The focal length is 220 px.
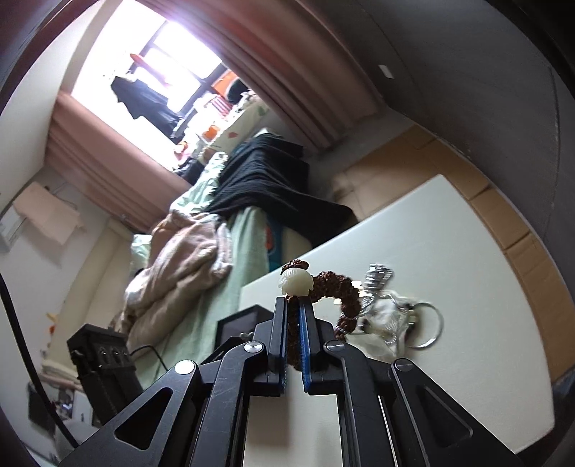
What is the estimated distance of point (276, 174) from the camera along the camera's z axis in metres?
0.985

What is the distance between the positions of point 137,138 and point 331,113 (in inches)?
69.09

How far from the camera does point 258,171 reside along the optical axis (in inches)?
34.55

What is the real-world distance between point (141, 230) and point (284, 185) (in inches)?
78.02

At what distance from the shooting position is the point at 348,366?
0.065 m

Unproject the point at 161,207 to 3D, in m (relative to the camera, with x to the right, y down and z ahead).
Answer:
(-1.279, -0.393, 1.908)

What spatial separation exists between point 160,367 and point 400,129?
5.413 feet

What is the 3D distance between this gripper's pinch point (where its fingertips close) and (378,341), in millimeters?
151

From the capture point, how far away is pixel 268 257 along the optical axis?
2.179 ft

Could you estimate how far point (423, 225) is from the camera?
9.94 inches

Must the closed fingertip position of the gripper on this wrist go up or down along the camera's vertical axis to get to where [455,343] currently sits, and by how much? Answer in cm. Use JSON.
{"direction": "down", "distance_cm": 5.7}

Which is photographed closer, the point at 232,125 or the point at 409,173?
the point at 409,173

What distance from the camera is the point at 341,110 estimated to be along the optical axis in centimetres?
131.1

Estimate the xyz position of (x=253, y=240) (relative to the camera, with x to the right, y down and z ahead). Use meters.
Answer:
(-0.106, -0.019, 0.639)

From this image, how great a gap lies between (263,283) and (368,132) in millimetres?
1374

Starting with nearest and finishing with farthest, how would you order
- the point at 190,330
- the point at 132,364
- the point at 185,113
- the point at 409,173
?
1. the point at 132,364
2. the point at 190,330
3. the point at 409,173
4. the point at 185,113

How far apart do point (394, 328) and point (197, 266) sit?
0.534 meters

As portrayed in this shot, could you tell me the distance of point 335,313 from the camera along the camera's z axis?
11.20 inches

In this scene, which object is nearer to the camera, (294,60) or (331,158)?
(294,60)

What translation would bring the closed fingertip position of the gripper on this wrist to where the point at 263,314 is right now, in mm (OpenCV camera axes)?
(-39, 60, 181)

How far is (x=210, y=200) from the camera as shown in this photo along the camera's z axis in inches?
43.71

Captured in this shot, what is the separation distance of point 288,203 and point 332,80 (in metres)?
1.034

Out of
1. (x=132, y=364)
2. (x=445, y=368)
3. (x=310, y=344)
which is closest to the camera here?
(x=310, y=344)

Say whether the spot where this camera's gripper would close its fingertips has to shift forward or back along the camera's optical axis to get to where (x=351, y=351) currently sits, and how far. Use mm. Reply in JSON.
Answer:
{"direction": "back", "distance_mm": 56}

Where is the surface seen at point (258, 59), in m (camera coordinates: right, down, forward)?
(-0.204, -1.193, 1.019)

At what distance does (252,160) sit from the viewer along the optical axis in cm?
99.9

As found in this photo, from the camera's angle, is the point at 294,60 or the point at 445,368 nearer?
the point at 445,368
